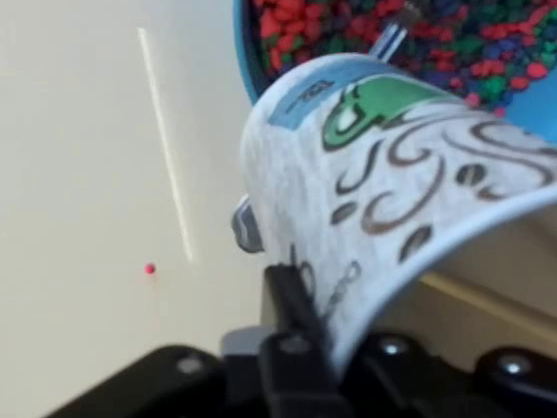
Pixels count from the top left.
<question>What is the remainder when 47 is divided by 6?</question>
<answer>The remainder is 5.</answer>
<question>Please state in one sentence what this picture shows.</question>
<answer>The picture shows a close view of a decorated paper cup at a black gripper, with a blue container of small colourful pieces behind it.</answer>
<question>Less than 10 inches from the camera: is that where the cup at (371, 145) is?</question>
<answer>Yep.</answer>
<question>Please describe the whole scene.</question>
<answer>A black gripper at the bottom of the view is at a white paper cup printed with brown swirls, coffee beans and a green cup design. Behind it is a blue container filled with small red, green and dark blue or purple pieces. The pale surface to the left is mostly bare, apart from a small red piece and a bright streak.</answer>
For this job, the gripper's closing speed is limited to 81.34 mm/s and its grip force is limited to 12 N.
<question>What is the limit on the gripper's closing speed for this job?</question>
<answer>81.34 mm/s</answer>
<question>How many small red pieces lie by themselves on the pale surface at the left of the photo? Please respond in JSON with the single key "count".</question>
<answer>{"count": 1}</answer>
